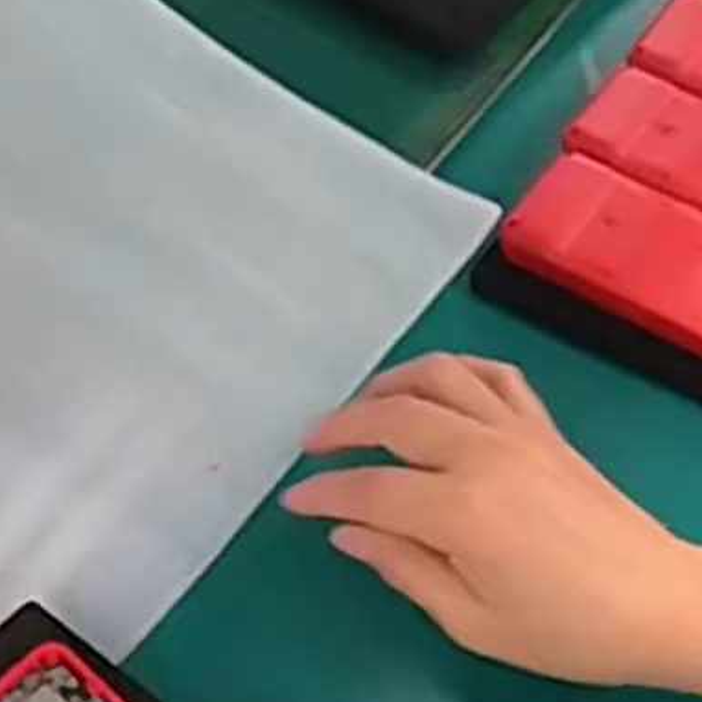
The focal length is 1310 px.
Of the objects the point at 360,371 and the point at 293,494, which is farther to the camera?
the point at 360,371

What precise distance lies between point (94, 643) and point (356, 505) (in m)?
0.110

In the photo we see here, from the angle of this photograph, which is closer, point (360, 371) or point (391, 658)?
point (391, 658)

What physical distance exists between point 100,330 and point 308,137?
0.124 metres

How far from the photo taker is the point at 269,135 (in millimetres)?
579

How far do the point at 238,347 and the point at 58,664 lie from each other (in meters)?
0.145

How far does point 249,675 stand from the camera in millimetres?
476

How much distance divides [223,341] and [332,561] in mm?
109

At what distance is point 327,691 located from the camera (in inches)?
18.64

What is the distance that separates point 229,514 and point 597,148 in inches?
9.35

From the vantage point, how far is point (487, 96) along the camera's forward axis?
63.0 cm

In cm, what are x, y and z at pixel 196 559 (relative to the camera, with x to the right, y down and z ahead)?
(-5.7, 7.7, 49.0)

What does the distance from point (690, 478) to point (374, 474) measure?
0.166m

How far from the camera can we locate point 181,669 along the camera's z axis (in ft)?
1.562

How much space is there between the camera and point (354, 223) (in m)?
0.558

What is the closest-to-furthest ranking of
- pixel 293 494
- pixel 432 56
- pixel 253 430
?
pixel 293 494 < pixel 253 430 < pixel 432 56

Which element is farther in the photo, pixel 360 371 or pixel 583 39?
pixel 583 39

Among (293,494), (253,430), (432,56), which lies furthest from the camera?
(432,56)

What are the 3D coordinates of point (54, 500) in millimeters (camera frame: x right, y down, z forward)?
(-113, 58, 514)

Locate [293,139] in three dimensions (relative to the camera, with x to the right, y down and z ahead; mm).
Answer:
(-24, -92, 579)

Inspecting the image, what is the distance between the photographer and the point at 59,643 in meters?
0.459

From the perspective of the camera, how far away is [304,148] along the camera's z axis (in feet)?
1.893

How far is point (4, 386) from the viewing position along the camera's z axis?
1.776 ft
